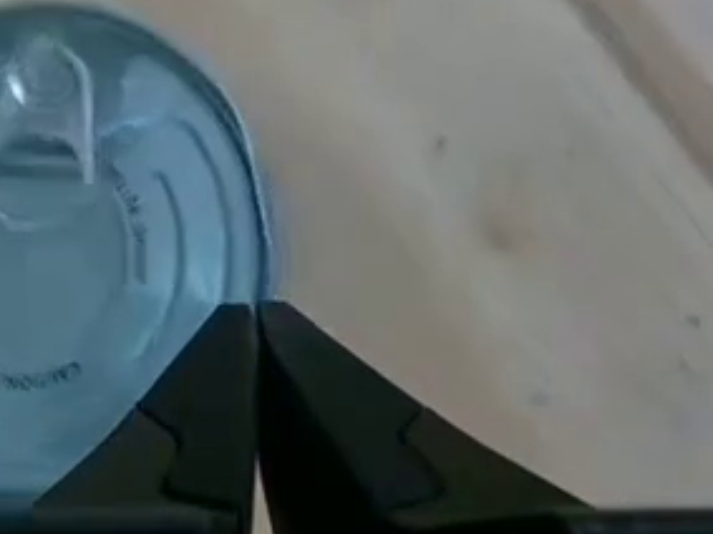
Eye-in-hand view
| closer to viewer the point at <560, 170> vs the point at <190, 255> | the point at <190, 255> |
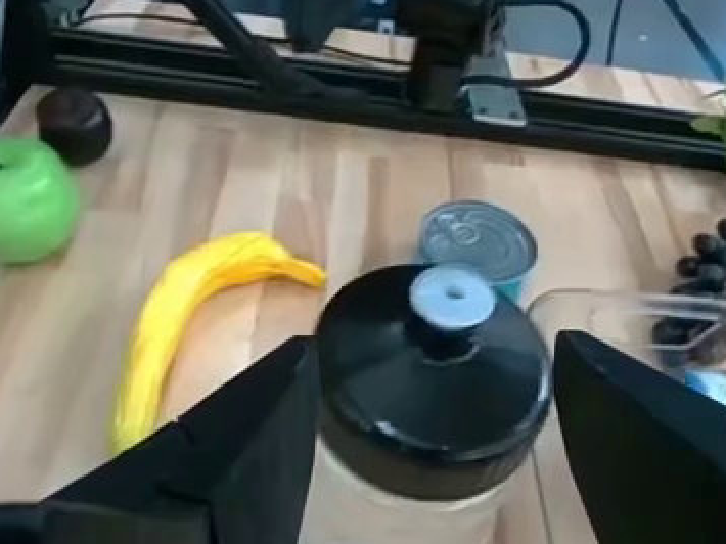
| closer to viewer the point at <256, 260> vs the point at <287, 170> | the point at <256, 260> |
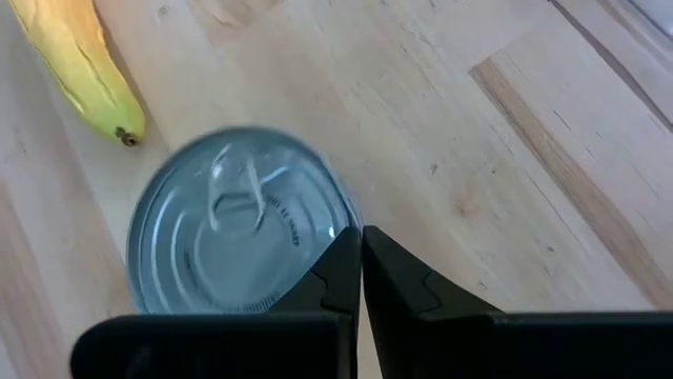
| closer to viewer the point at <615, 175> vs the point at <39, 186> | the point at <615, 175> |
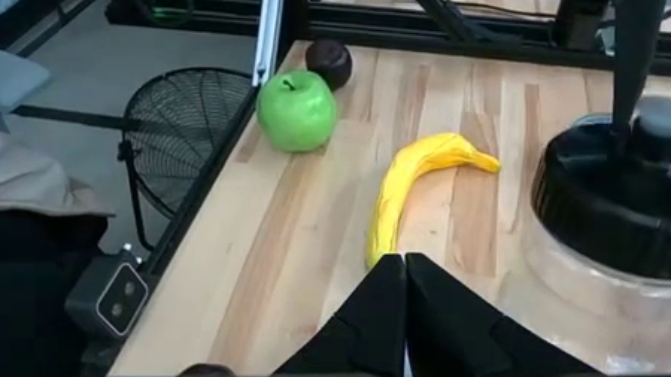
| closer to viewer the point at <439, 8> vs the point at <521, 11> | the point at <439, 8> |
